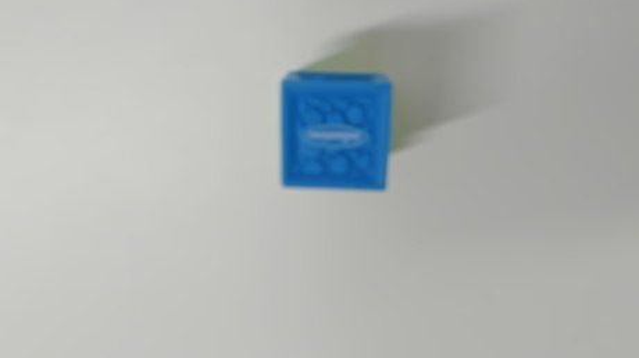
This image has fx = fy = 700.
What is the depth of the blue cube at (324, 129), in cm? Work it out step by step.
Actual span ≈ 5.3 cm
Opposite edges: (282, 128), (389, 132)
Apparent span = √((389 − 282)² + (132 − 128)²) = 107 px
Distance from the camera = focal length × actual span / apparent span = 700 × 5.3 / 107 = 34.7 cm
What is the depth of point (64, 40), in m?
0.436
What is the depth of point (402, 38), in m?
0.433
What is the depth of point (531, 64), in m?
0.437
